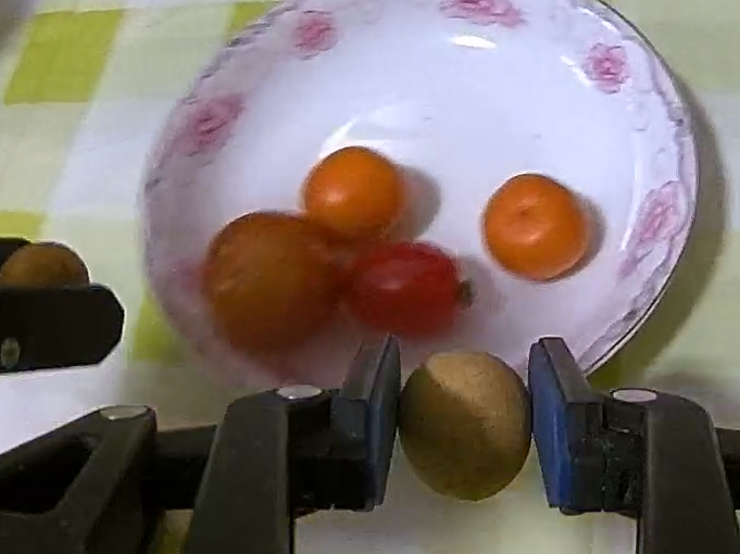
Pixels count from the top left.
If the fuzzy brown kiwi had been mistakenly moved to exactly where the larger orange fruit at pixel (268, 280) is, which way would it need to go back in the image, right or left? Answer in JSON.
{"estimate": "right"}
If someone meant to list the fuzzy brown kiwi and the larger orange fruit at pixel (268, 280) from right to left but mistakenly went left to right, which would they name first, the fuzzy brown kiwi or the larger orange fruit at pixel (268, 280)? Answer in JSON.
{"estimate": "the larger orange fruit"}
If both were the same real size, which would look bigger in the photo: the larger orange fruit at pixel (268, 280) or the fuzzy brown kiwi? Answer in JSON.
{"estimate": "the fuzzy brown kiwi"}
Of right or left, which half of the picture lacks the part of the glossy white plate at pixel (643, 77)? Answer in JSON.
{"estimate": "left"}
